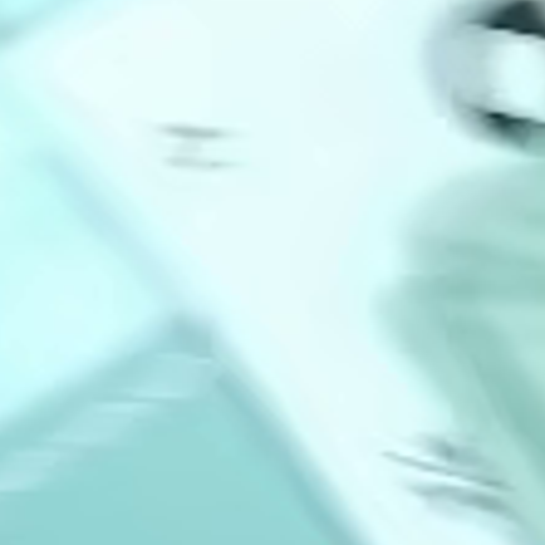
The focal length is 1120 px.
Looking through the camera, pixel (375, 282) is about 45.6 centimeters away.
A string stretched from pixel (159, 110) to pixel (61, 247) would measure 7.2 centimeters.
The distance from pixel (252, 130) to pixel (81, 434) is 14.4 centimeters.
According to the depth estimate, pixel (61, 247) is 44.3 centimeters from the camera.
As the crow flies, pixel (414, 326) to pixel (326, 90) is 10.5 centimeters.
